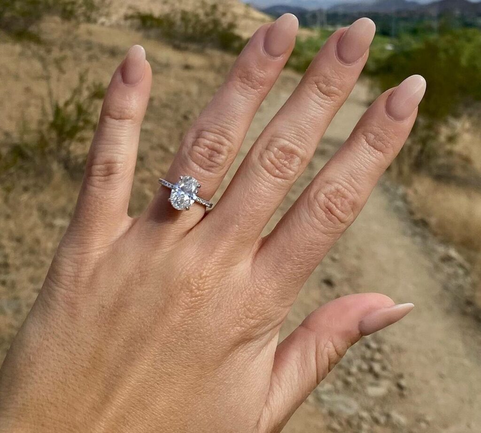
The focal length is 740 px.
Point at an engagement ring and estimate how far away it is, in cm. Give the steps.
Position in the image: (184, 193)
Edge pixels: (159, 181), (212, 205)
Apparent size = sqrt((212 - 159)^2 + (205 - 181)^2) = 58 px
Actual size: about 2.0 cm
Distance = focal length * actual size / apparent size = 740 * 2.0 / 58 = 25.5 cm
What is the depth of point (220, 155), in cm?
25.7
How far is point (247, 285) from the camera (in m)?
0.250
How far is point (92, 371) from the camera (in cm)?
23.6
